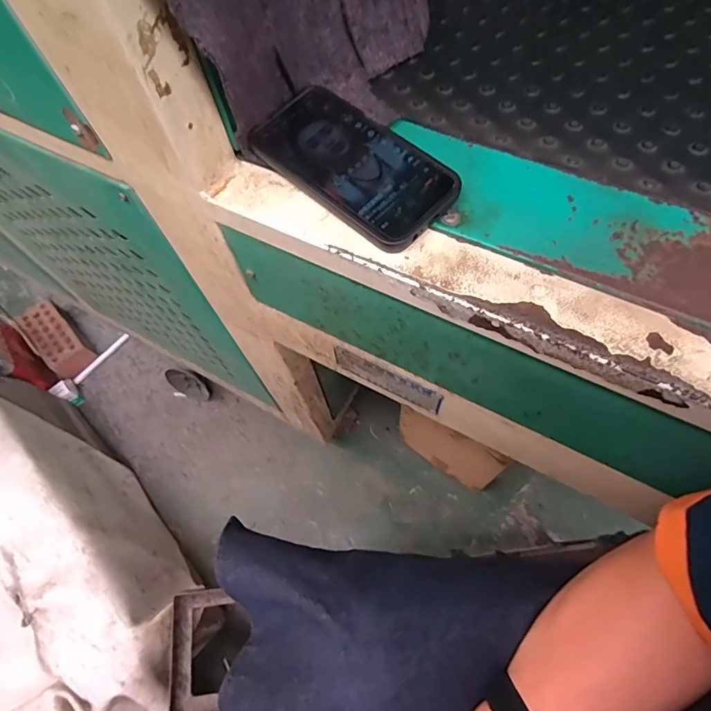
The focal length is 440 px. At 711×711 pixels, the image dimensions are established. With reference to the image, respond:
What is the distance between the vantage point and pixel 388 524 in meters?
1.085

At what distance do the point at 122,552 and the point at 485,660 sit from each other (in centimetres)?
78.0

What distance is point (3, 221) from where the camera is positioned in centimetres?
83.6

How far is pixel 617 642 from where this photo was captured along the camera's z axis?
280mm

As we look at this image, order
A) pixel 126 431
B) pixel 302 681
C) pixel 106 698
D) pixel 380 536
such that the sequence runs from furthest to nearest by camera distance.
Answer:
pixel 126 431 → pixel 380 536 → pixel 106 698 → pixel 302 681

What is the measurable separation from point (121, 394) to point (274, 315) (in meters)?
0.996

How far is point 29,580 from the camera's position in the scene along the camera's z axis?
0.757 meters

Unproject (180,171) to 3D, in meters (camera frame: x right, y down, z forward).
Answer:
(-0.134, -0.141, 0.340)

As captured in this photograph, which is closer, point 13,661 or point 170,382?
point 13,661

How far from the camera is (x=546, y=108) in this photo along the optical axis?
40.1 centimetres

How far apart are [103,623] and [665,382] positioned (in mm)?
868

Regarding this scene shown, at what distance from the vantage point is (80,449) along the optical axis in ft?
3.333

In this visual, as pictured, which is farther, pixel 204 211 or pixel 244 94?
pixel 204 211

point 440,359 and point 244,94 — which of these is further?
point 440,359

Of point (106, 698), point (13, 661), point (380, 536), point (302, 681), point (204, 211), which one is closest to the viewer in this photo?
point (302, 681)

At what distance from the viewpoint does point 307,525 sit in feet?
3.585

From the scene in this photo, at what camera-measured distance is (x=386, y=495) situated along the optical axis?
1.109 metres

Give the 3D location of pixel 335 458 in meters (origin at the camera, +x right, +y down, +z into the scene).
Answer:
(-0.053, 0.268, 1.155)

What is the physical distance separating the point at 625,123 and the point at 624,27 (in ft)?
0.460

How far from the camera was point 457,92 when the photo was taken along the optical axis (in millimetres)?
419

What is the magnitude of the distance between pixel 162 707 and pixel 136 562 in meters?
0.246

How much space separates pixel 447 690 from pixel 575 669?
83mm

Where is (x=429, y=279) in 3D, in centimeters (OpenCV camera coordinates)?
(5.2, -5.3, 31.1)
